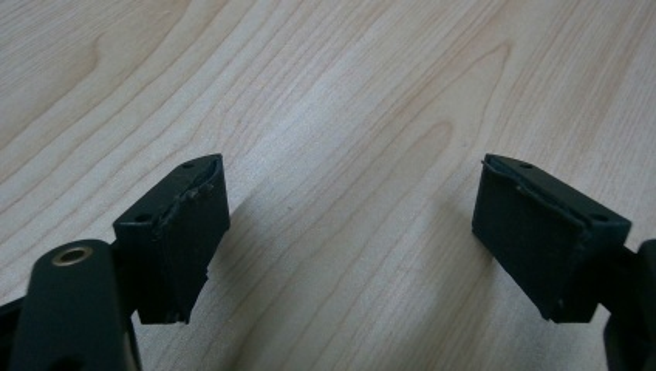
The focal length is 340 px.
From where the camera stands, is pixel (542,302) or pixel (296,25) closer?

pixel (542,302)

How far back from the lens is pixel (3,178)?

4.3 in

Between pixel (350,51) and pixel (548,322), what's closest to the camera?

pixel (548,322)

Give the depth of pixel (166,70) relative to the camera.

5.0 in

